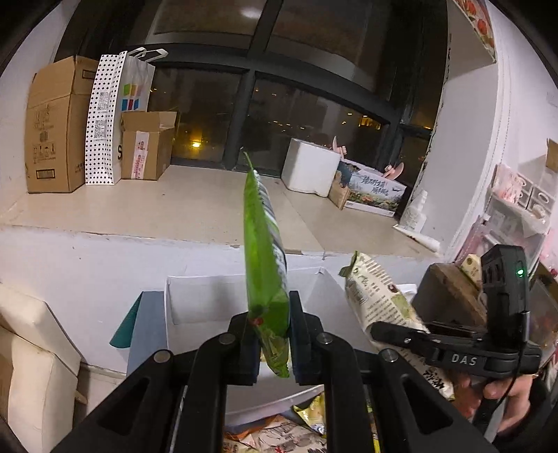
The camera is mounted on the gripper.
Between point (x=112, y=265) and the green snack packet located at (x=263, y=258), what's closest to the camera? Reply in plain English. Of point (x=112, y=265) and the green snack packet located at (x=263, y=258), the shallower in depth is the green snack packet located at (x=263, y=258).
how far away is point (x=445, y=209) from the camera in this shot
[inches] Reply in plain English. The camera is separated from point (x=445, y=209) by 24.0 inches.
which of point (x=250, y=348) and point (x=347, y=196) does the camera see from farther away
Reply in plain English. Ranking point (x=250, y=348) and point (x=347, y=196) by depth, the farther comes out as point (x=347, y=196).
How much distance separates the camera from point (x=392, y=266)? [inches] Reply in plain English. The distance from the camera to point (x=392, y=266) is 21.0 inches.
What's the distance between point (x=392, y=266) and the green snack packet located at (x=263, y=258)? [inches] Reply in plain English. The segment joining point (x=392, y=266) and the green snack packet located at (x=263, y=258) has a length of 22.2 inches.
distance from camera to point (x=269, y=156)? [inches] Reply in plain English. Point (x=269, y=156) lies at roughly 33.7 inches from the camera.
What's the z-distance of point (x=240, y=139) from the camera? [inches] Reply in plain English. From the lens, point (x=240, y=139) is about 30.6 inches away.
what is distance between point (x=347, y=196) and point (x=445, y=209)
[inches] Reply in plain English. The distance separating point (x=347, y=196) and point (x=445, y=209) is roughly 15.8 inches.
